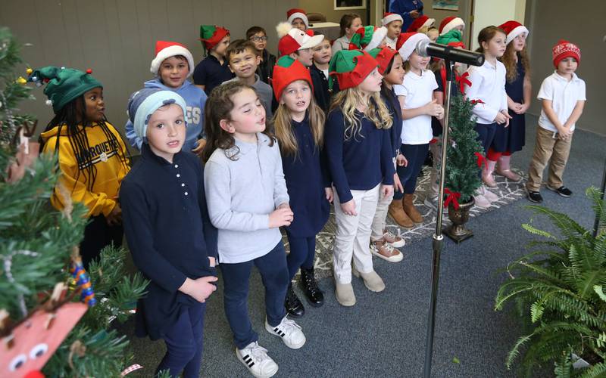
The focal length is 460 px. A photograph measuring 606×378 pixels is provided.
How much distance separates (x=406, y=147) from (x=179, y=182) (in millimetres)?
1840

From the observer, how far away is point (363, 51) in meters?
2.27

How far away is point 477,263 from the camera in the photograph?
2.80m

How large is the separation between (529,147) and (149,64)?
409 centimetres

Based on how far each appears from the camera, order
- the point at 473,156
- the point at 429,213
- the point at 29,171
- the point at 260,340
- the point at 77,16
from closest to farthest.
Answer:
1. the point at 29,171
2. the point at 260,340
3. the point at 473,156
4. the point at 429,213
5. the point at 77,16

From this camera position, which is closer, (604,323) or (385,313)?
(604,323)

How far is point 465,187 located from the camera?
9.52ft

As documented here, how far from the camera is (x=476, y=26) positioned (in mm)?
5285

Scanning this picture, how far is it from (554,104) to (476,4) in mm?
2371

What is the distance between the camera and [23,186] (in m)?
0.73

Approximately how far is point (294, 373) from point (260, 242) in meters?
0.63

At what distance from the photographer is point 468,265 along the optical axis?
278 centimetres

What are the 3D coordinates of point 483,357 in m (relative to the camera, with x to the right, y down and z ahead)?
(0.81, 0.76, 2.06)

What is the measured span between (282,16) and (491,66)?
3041 mm

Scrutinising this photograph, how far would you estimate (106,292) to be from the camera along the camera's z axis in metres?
1.15

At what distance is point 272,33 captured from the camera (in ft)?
18.2

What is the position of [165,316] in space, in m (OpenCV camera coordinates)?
(-0.47, 0.44, 1.57)

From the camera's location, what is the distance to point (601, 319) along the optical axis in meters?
1.65

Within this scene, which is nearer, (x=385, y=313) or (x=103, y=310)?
(x=103, y=310)

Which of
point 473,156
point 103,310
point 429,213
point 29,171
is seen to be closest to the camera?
point 29,171

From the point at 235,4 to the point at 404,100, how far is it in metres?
3.09

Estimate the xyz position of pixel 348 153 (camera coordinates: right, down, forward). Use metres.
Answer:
(0.23, -0.18, 2.30)

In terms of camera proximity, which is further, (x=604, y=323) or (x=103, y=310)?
(x=604, y=323)
